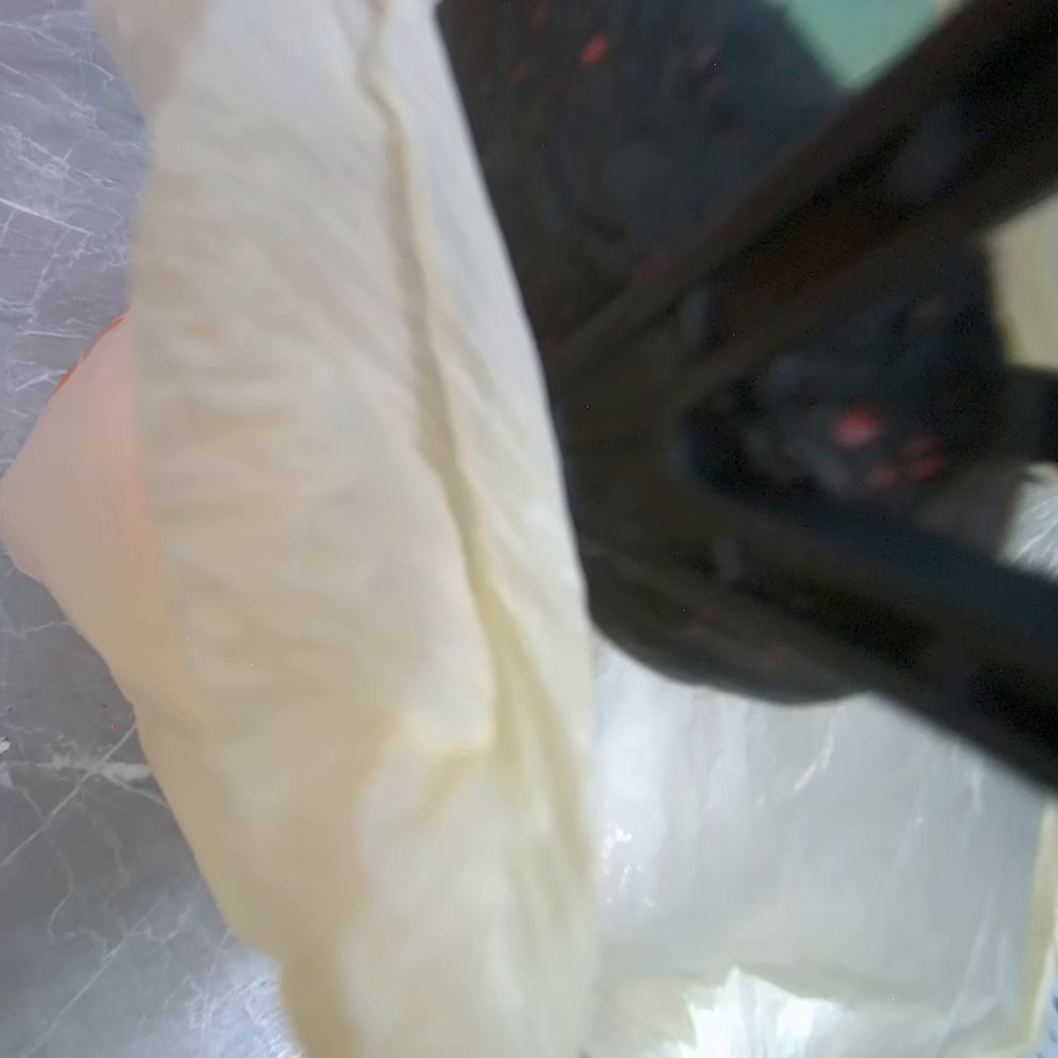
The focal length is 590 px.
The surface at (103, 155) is 0.0cm above the table.
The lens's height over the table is 25.9cm.
